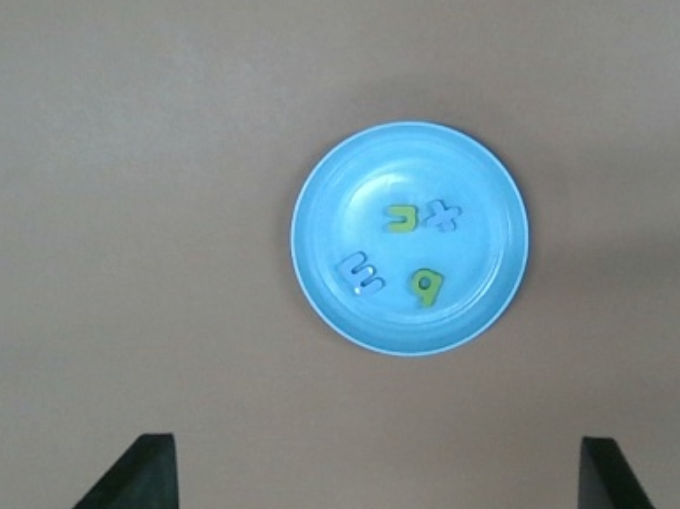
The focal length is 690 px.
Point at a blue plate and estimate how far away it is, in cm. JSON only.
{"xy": [408, 237], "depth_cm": 59.7}
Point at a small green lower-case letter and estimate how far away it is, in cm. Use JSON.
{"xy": [424, 281], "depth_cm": 60.0}
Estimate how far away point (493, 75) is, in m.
0.587
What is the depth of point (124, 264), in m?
0.604
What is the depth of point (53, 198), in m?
0.596
